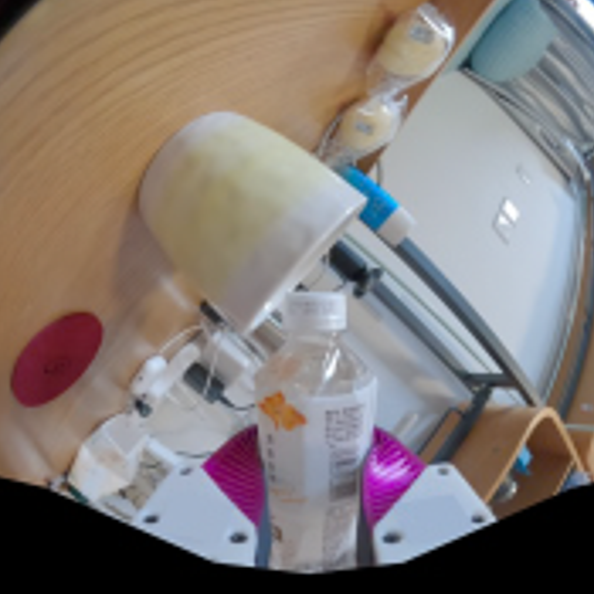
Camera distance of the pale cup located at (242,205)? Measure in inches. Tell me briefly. I'd say 4.0 inches.
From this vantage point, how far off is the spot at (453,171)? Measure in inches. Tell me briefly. Somewhere near 29.0 inches.
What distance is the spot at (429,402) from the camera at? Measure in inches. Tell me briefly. 23.3 inches or so.
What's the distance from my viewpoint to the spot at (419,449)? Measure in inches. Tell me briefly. I'd say 21.8 inches.
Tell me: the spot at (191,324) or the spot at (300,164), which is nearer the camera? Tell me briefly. The nearer one is the spot at (300,164).
